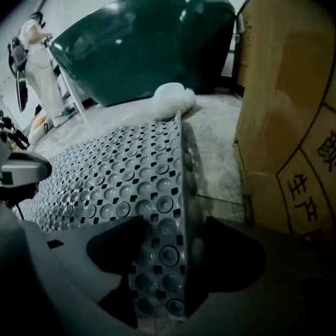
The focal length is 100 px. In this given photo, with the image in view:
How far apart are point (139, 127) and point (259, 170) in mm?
265

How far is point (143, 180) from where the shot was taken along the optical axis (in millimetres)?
143

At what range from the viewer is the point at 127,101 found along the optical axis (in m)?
0.526

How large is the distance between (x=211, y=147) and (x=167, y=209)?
13.2 cm

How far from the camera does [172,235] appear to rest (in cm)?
9.2

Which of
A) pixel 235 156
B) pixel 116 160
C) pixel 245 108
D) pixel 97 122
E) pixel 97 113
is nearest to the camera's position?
pixel 245 108

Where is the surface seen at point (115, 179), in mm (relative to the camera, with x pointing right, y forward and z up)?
(-85, 152, -18)

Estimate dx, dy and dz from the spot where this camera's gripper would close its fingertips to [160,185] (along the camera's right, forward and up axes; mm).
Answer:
(-8, 27, 31)

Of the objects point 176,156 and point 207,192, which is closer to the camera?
point 207,192

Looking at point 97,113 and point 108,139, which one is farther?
point 97,113

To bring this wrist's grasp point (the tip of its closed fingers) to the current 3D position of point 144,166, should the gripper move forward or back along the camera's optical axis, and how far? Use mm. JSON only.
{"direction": "forward", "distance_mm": 53}

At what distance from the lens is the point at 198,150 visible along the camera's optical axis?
0.168 m

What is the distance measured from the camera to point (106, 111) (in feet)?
1.610

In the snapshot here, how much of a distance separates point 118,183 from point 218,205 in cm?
14.5

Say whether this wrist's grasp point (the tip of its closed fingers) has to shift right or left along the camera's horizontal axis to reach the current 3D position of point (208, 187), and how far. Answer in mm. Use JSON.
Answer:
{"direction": "right", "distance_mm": 55}

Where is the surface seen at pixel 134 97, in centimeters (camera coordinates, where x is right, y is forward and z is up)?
(-19.1, 48.5, 40.0)

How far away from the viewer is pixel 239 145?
0.417 feet

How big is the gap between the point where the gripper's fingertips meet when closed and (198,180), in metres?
0.064

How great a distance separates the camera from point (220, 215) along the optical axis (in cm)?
9.8

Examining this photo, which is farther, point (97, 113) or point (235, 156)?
point (97, 113)

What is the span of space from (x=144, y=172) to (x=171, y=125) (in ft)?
0.457

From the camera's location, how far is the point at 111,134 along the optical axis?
0.814ft

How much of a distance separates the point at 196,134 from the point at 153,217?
0.179m

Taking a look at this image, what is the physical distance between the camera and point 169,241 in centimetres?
8.8

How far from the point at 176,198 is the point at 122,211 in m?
0.072

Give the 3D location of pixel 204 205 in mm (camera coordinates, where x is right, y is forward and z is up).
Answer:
(44, 110, -45)

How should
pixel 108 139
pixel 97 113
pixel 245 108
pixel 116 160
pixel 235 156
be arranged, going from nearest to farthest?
pixel 245 108, pixel 235 156, pixel 116 160, pixel 108 139, pixel 97 113
